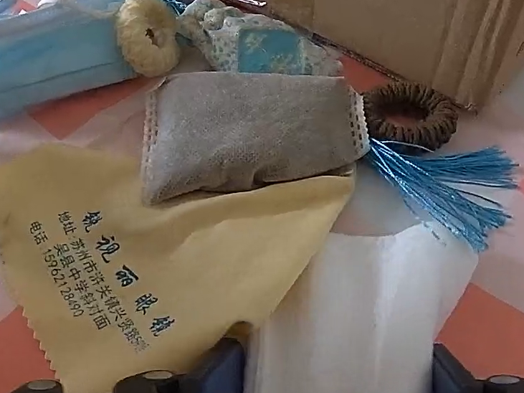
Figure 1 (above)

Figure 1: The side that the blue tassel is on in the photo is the right.
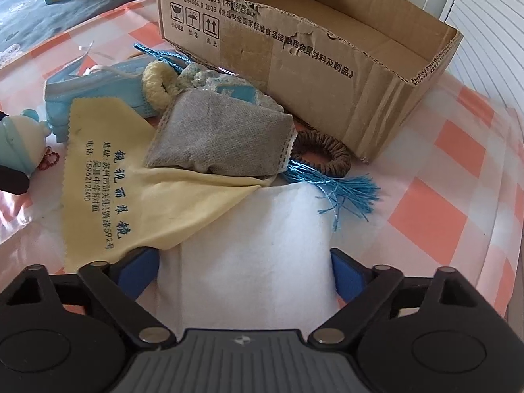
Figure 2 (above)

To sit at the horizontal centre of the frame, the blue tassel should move left.
